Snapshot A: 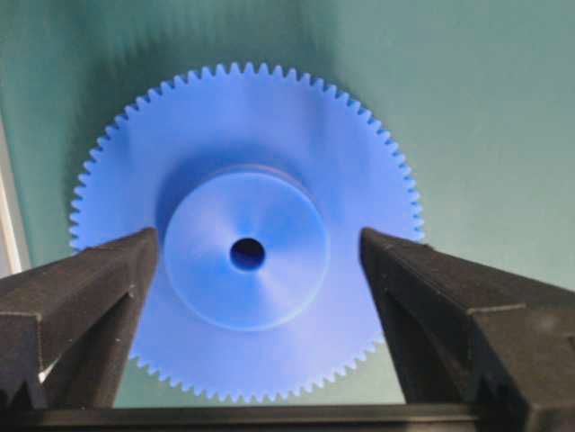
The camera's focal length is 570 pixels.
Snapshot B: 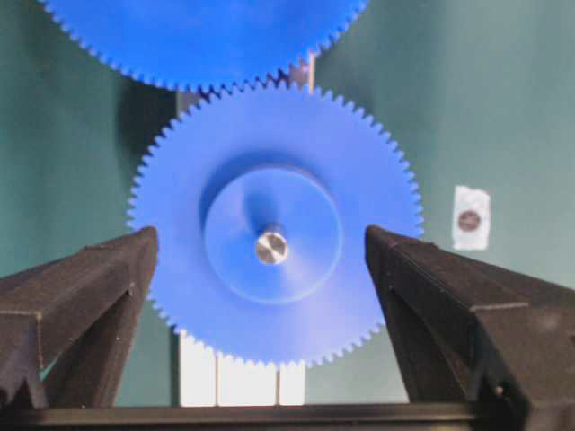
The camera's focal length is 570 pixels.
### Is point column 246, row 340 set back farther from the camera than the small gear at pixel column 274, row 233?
Yes.

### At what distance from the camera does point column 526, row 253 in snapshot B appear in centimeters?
28.8 cm.

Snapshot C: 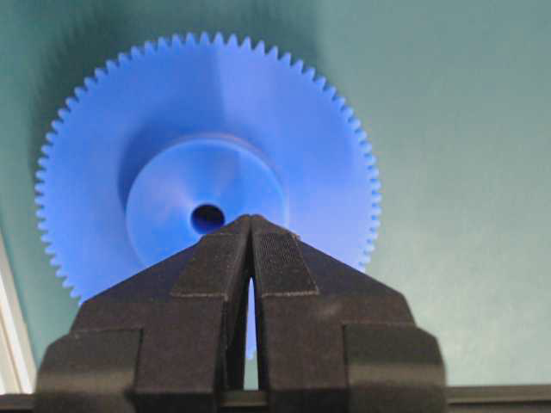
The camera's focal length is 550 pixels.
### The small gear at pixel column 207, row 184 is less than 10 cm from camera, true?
No.

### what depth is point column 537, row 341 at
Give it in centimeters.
23.7 cm.

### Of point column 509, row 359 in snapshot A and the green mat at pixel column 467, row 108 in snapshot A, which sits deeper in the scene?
The green mat at pixel column 467, row 108 in snapshot A.

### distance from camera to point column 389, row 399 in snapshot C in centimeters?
7.3 cm.

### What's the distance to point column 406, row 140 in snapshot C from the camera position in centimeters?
21.1 cm.

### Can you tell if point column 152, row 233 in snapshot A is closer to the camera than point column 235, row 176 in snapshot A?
Yes.

